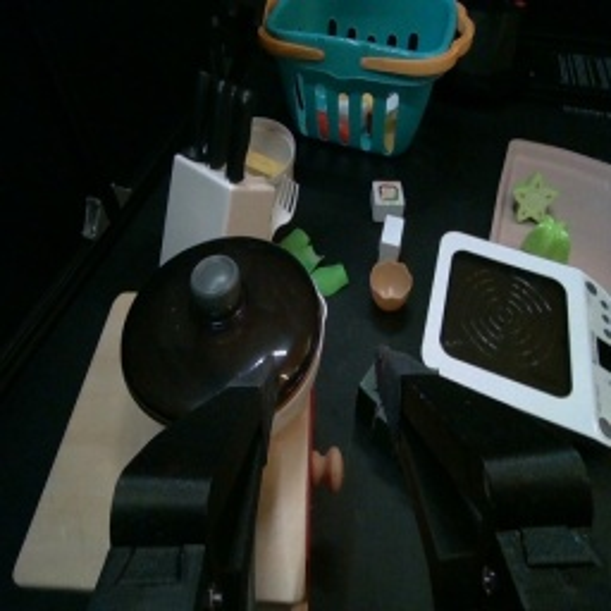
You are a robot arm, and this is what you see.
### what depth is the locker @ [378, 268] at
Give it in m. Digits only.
locker not visible

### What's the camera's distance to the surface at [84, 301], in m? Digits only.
0.427

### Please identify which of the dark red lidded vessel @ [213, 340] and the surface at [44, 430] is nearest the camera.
dark red lidded vessel @ [213, 340]

